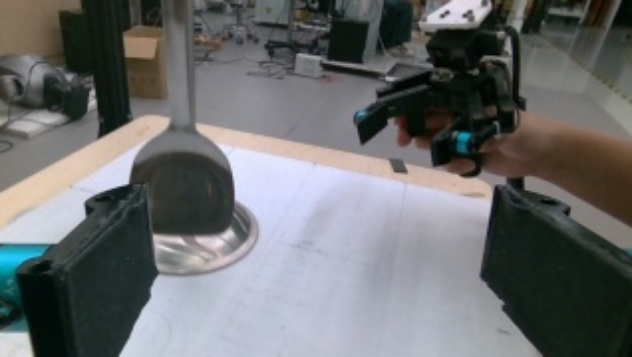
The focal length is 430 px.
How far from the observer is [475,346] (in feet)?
1.18

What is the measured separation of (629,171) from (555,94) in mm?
3578

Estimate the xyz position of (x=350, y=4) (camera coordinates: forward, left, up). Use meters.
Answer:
(3.453, -0.264, 1.367)

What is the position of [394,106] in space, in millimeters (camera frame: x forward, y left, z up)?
(411, -72, 67)

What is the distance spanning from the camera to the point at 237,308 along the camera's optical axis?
36.0 centimetres

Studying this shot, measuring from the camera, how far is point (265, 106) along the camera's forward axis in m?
2.62

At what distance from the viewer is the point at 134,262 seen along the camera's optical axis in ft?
0.27

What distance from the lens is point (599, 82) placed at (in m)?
4.06

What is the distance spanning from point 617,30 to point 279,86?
18.579 ft

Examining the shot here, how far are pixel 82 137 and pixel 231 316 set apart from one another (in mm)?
1988

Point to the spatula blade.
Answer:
[183, 181]

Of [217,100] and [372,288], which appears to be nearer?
[372,288]

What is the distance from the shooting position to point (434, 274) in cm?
43.5

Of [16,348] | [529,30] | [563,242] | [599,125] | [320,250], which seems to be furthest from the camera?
[529,30]

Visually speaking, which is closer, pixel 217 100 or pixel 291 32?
pixel 217 100

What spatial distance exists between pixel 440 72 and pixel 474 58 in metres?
0.03

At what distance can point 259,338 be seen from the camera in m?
0.34

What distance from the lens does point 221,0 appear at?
4.46 m
